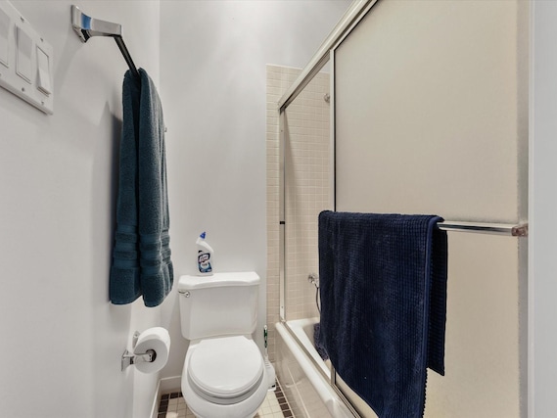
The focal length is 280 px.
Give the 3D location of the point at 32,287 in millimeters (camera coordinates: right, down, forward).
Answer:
(-386, 123, 439)

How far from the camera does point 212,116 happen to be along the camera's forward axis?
5.64 feet

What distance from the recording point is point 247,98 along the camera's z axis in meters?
1.77

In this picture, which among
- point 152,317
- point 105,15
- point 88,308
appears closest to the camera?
point 88,308

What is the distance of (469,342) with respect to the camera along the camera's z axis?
679 millimetres

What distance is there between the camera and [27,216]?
436 mm

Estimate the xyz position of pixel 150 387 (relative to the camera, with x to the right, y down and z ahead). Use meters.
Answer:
(-0.61, 0.85, 1.34)

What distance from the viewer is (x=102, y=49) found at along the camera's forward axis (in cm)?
74

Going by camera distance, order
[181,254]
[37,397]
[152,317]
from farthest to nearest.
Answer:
1. [181,254]
2. [152,317]
3. [37,397]

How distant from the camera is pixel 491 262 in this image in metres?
0.63

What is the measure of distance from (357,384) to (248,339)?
869 mm

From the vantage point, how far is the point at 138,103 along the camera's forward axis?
0.87 metres

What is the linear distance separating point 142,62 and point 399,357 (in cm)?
143

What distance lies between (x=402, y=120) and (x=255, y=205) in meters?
1.09

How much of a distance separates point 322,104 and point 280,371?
1.54 metres

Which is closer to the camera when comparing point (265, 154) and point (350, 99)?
point (350, 99)

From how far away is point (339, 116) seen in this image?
3.65ft

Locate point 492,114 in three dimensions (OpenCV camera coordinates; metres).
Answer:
(0.45, -0.20, 0.61)

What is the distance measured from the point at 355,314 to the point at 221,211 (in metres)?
1.12

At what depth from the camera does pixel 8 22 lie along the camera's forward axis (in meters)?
0.37

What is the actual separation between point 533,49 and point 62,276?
0.92 metres

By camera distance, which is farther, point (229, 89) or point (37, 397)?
point (229, 89)

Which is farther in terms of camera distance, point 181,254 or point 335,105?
point 181,254
